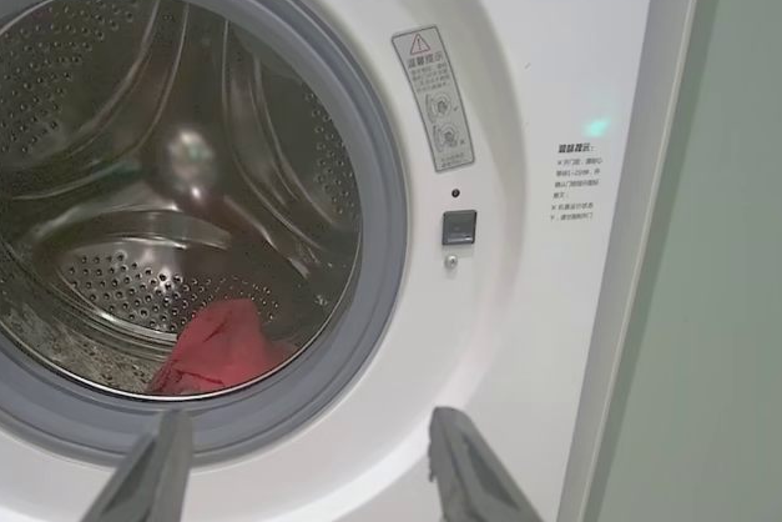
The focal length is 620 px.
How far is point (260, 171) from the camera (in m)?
0.723
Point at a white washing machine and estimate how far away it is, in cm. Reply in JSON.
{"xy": [79, 132], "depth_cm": 67.7}
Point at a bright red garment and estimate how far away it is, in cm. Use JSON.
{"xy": [223, 355], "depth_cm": 63.7}
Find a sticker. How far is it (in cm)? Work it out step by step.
Pixel: (423, 55)
Opposite edges: (413, 30), (460, 167)
Apparent span = sqrt((460 - 413)^2 + (167 - 30)^2) = 145 px
Physical span ≈ 8.4 cm
Distance = focal length * physical span / apparent span = 620 * 8.4 / 145 = 35.9 cm
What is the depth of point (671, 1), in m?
0.347
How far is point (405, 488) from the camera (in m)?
0.490
